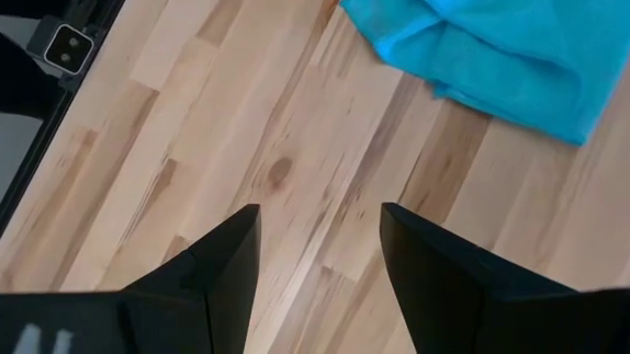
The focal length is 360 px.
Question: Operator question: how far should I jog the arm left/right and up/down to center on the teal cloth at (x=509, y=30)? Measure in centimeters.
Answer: 17.4 centimeters to the right; 5.1 centimeters up

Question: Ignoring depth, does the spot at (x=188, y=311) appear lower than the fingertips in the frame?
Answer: yes

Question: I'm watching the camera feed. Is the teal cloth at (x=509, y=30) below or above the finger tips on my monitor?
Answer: above

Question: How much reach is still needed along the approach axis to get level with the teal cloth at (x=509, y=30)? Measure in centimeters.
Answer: 22.4 centimeters

